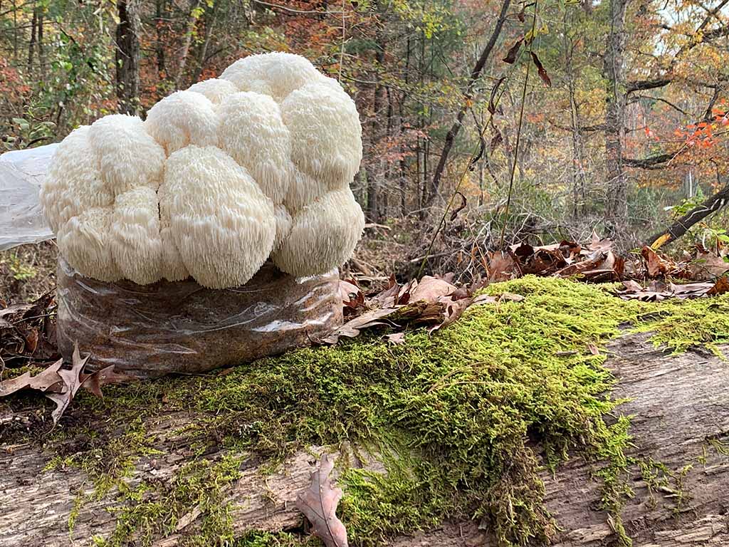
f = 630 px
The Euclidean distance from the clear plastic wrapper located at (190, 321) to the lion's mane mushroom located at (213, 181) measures 0.11 m.
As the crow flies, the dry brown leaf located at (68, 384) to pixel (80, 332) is 0.05 m.
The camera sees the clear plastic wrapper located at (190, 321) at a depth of 0.47 m.
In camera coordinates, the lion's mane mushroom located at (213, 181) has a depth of 0.42 m.
